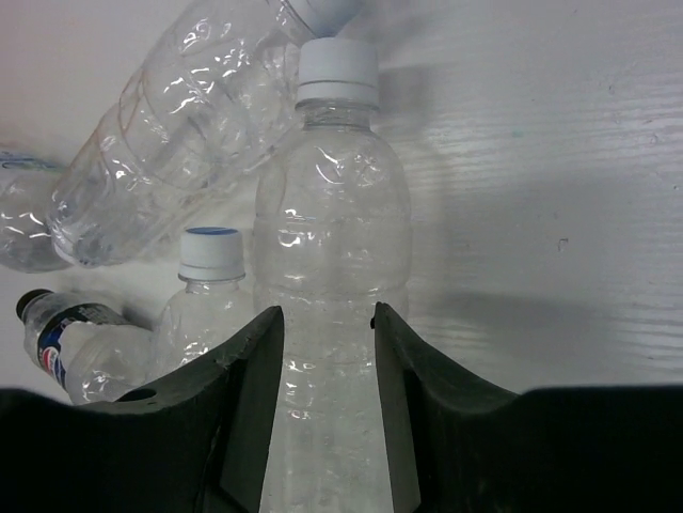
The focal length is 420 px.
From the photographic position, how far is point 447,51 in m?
0.165

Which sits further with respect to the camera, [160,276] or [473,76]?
[160,276]

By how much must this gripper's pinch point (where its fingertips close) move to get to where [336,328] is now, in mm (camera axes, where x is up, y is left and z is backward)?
(-7, -3, -12)

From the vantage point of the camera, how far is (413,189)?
18.1 centimetres

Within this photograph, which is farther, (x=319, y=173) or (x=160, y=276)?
(x=160, y=276)

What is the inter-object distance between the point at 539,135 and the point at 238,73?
11.5 cm

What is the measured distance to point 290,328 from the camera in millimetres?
161

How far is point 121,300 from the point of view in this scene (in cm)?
30.8

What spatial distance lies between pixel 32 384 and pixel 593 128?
1.657ft

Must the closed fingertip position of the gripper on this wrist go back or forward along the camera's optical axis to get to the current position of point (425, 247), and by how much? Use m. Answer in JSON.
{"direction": "forward", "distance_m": 0.033}

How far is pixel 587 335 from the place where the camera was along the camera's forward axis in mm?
155

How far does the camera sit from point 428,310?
0.610 ft

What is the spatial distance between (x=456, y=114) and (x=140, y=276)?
234 mm

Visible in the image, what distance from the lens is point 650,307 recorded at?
0.144 m

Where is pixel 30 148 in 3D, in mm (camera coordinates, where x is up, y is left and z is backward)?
(92, 258, -343)

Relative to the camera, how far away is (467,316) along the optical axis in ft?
0.582

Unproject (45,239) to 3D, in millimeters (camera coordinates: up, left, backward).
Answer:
(12, 184, -257)

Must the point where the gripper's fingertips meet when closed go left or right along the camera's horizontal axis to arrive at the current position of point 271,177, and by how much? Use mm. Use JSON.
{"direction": "left", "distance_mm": 22}

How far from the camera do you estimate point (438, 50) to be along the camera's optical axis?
167 mm

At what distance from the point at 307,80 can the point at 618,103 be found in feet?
0.346

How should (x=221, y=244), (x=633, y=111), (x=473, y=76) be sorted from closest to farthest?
(x=633, y=111) → (x=473, y=76) → (x=221, y=244)

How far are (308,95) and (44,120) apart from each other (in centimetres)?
28.9

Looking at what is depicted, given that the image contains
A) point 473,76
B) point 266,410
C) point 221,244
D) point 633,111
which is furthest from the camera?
point 221,244

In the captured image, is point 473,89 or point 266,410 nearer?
point 266,410

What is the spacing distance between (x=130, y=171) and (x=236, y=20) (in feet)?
0.280

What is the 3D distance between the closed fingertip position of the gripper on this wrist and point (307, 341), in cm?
1.9

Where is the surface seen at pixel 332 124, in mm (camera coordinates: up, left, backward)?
(48, 4, -151)
